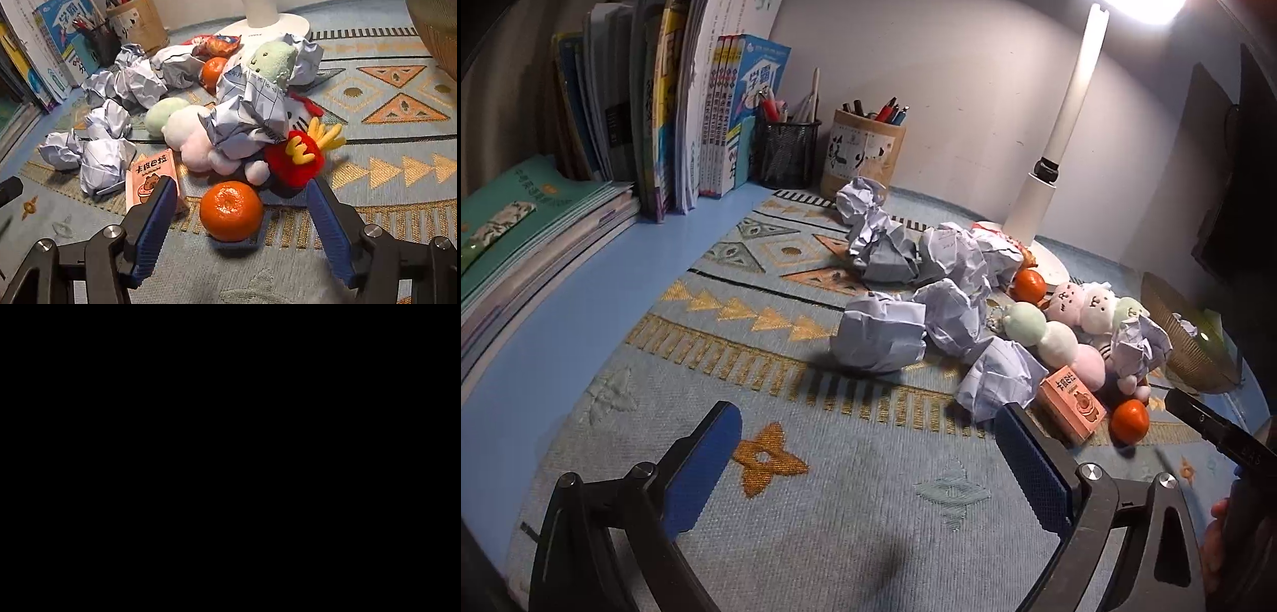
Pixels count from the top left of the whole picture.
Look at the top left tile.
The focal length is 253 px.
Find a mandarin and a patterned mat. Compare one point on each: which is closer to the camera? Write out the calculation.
Mandarin: pixel (231, 211), depth ≈ 13.8 cm
Patterned mat: pixel (421, 235), depth ≈ 11.2 cm
Depths: 11.2 < 13.8
Answer: patterned mat
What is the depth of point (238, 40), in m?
0.323
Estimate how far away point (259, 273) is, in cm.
13.1
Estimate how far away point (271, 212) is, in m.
0.162
